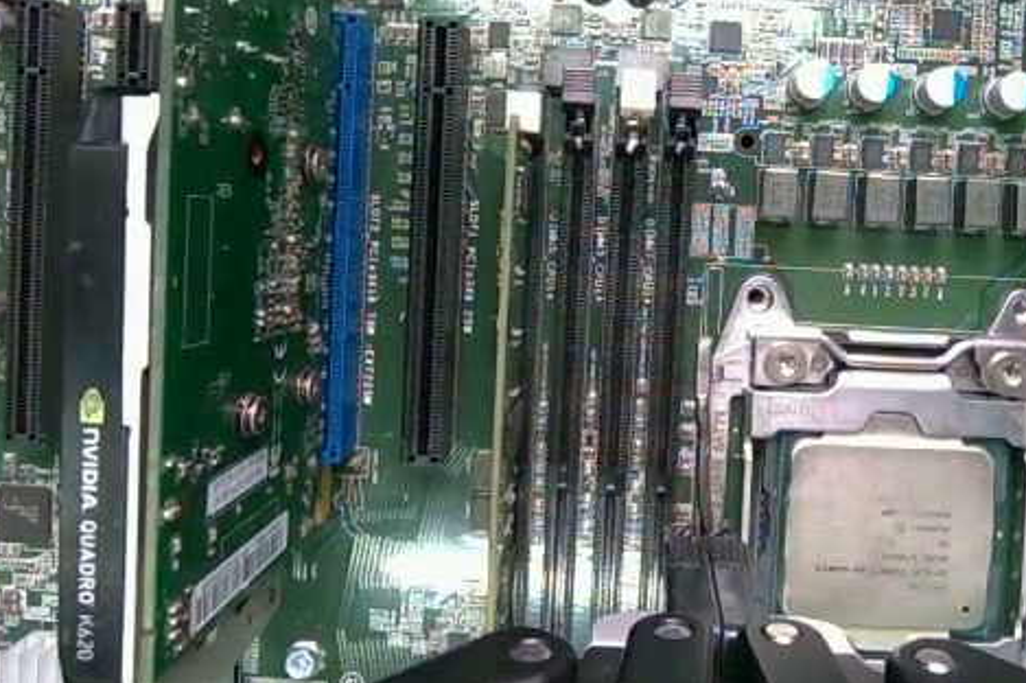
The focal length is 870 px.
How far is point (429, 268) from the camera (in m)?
0.17
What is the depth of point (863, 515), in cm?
17.6
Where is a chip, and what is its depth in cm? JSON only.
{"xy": [20, 506], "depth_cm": 18.3}
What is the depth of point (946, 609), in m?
0.18
